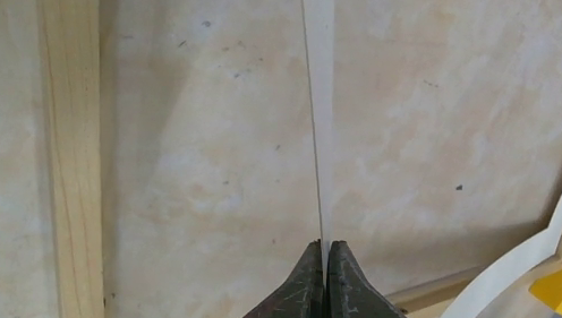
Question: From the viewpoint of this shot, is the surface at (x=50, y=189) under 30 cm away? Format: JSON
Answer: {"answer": true}

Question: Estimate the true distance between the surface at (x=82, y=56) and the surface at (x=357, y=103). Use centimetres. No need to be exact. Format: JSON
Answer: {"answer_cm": 13}

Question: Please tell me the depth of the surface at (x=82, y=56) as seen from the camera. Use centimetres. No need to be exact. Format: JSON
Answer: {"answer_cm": 16}

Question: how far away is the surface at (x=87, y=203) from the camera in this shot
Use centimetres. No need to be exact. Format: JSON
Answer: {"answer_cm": 18}

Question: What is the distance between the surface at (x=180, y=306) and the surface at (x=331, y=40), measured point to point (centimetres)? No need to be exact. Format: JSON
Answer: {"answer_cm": 15}

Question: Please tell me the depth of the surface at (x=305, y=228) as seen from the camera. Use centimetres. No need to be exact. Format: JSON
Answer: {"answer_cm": 26}

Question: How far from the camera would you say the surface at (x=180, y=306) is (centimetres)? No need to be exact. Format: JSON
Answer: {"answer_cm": 25}

